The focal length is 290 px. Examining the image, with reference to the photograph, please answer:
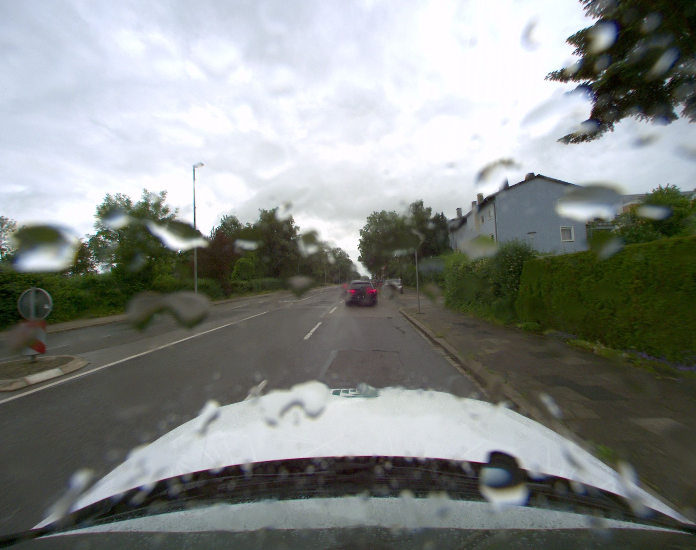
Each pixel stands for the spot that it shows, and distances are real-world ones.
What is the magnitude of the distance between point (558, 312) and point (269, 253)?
44372 mm

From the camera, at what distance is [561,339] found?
5907mm

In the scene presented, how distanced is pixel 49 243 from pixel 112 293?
50.5 metres

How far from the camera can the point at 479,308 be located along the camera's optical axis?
9826 mm

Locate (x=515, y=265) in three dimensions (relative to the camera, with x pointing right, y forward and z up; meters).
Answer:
(4.53, 7.86, 0.25)

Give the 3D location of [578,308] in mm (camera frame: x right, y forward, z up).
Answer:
(4432, 5574, -644)

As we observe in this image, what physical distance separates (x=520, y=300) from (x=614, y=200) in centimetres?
6953

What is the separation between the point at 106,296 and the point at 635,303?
21.2 metres

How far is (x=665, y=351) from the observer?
4.03 meters

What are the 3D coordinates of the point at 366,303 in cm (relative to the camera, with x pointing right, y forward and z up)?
(104, 1615, -153)

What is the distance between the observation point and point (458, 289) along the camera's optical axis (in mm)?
12260

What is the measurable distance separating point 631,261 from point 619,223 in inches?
1245

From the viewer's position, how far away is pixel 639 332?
4.42 meters

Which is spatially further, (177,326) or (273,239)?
(273,239)

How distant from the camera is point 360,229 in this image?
3581cm

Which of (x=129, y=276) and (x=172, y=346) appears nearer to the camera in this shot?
(x=172, y=346)

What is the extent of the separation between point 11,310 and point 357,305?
14.0 meters

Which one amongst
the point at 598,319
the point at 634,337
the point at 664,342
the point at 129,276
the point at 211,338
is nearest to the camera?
the point at 664,342

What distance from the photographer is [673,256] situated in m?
3.93

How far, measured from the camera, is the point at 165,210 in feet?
60.8

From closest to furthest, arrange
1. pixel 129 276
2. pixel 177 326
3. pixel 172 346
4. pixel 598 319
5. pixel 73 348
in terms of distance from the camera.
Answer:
pixel 598 319
pixel 73 348
pixel 172 346
pixel 177 326
pixel 129 276

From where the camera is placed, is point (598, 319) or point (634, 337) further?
point (598, 319)

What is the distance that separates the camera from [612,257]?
16.3 feet
